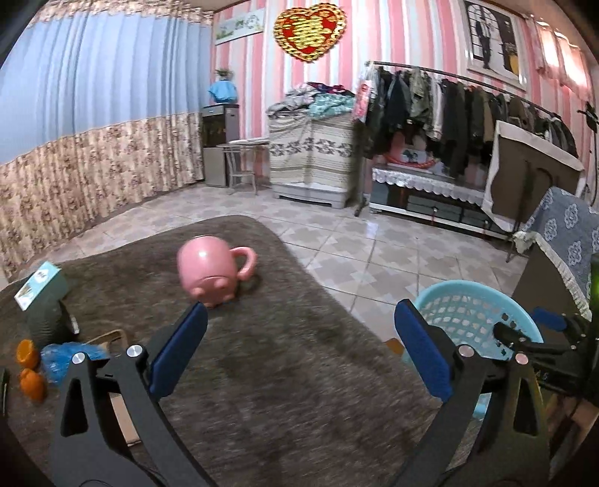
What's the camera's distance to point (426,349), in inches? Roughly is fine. 3 inches
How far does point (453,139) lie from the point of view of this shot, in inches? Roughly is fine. 51 inches
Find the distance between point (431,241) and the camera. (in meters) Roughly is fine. 1.52 meters
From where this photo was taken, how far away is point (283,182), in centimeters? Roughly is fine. 210 centimeters
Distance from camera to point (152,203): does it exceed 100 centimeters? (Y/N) Y
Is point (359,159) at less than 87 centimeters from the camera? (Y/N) N
